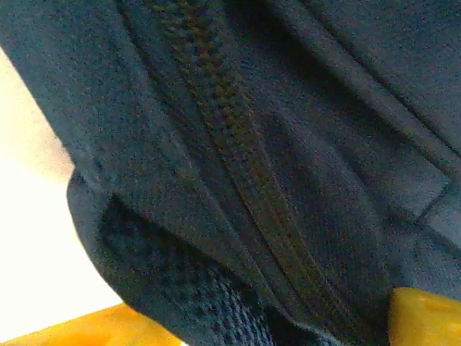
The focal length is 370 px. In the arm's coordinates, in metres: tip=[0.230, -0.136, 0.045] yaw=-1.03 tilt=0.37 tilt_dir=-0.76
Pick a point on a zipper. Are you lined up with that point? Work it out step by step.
Zipper: pixel (231, 154)
Where the gripper would land: (284, 306)
Error right in the picture ≈ -0.011 m
Error up in the picture ≈ 0.044 m
Picture right, in the arm's axes = (cos(yaw), sin(yaw)) = (cos(-1.03), sin(-1.03)) = (0.515, -0.857)
Picture up, in the arm's axes = (-sin(yaw), cos(yaw)) = (0.857, 0.515)
Move = error right · picture right + error up · picture up = -0.011 · (0.515, -0.857) + 0.044 · (0.857, 0.515) = (0.032, 0.032) m
Goal = tip + move = (0.230, -0.136) + (0.032, 0.032) = (0.262, -0.104) m
Length of the move = √(0.032² + 0.032²) = 0.045 m
Lined up (within 0.02 m)? 0.045 ≥ 0.02, so no
